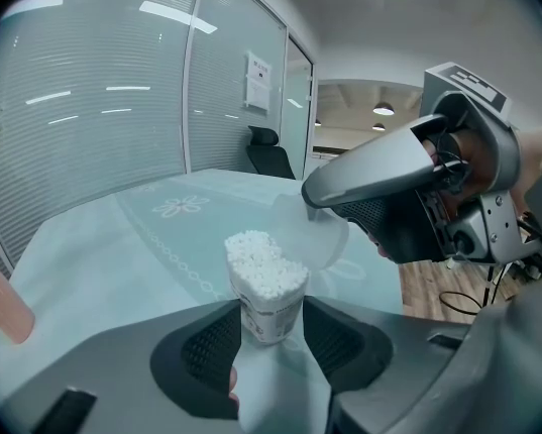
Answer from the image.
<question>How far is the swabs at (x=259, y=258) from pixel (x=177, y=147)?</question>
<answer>95.5 cm</answer>
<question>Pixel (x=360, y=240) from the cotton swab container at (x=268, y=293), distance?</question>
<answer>23.8 cm</answer>
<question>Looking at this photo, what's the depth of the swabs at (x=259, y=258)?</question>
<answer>10.0 cm</answer>
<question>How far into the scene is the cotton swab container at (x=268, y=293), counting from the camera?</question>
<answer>9.2 cm</answer>
